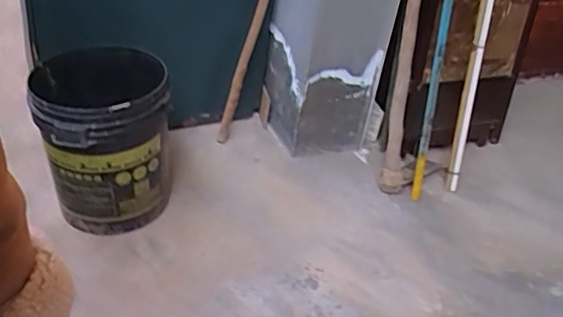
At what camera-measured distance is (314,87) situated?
5.318ft

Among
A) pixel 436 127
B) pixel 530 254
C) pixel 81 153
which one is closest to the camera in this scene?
pixel 81 153

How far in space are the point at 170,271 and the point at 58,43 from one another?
0.60m

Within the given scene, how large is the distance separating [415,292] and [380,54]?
587 mm

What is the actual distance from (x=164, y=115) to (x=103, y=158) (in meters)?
0.17

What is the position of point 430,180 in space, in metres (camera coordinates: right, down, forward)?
(0.449, 0.065, 1.782)

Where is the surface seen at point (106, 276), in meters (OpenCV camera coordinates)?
(-0.406, 0.273, 1.374)

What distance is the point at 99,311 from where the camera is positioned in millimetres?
1315

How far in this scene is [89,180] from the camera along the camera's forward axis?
1.38 meters

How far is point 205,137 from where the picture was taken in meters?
1.72

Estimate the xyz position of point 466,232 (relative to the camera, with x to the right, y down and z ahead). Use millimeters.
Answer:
(502, 201, 1606)

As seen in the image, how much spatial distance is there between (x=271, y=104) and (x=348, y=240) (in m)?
0.47

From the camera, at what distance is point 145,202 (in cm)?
144.8

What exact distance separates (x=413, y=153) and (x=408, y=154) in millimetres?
43

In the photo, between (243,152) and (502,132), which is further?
(502,132)

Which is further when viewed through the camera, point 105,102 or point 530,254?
point 530,254

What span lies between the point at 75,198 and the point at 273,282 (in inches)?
19.99

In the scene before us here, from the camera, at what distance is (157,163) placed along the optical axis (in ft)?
4.65

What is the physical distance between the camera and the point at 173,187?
1.62m

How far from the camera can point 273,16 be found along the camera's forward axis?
1.73 meters

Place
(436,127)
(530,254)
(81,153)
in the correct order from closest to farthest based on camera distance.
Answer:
(81,153) < (530,254) < (436,127)

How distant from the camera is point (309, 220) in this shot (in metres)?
1.59

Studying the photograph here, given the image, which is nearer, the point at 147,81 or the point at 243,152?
the point at 147,81
